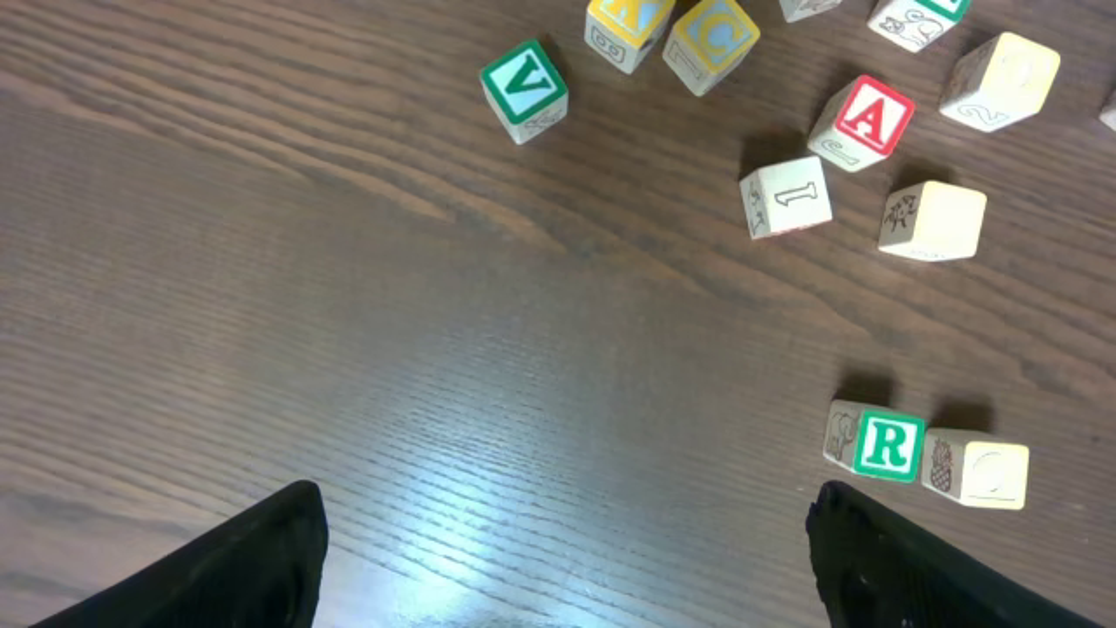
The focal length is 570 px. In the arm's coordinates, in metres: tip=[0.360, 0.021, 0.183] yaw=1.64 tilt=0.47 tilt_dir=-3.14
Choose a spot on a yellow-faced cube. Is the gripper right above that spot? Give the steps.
Yellow-faced cube: at (935, 210)
Where the gripper would land: (547, 388)
Offset right in the image ~ 0.175 m
Offset up in the image ~ 0.085 m
Image right, in the arm's axes = (cos(yaw), sin(yaw)) = (cos(1.64), sin(1.64)) = (-0.069, 0.998)
Image up, in the arm's axes = (-sin(yaw), cos(yaw)) = (-0.998, -0.069)
Move = offset right * image right + offset up * image up = 0.175 * (-0.069, 0.998) + 0.085 * (-0.998, -0.069) = (-0.097, 0.169) m
Goal = tip + move = (0.360, 0.021) + (-0.097, 0.169) = (0.263, 0.190) m
Length of the move = sqrt((-0.097)**2 + 0.169**2) = 0.195 m
Lined up (within 0.02 m)? 0.195 >= 0.02, so no
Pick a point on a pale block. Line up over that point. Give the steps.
Pale block: at (785, 191)
Where the gripper would land: (547, 388)
Offset right in the image ~ 0.107 m
Offset up in the image ~ 0.094 m
Image right, in the arm's axes = (cos(yaw), sin(yaw)) = (cos(1.64), sin(1.64)) = (-0.069, 0.998)
Image up, in the arm's axes = (-sin(yaw), cos(yaw)) = (-0.998, -0.069)
Move = offset right * image right + offset up * image up = 0.107 * (-0.069, 0.998) + 0.094 * (-0.998, -0.069) = (-0.101, 0.100) m
Goal = tip + move = (0.360, 0.021) + (-0.101, 0.100) = (0.259, 0.121) m
Length of the move = sqrt((-0.101)**2 + 0.100**2) = 0.142 m
Lined up already (within 0.02 m)? 0.142 >= 0.02, so no
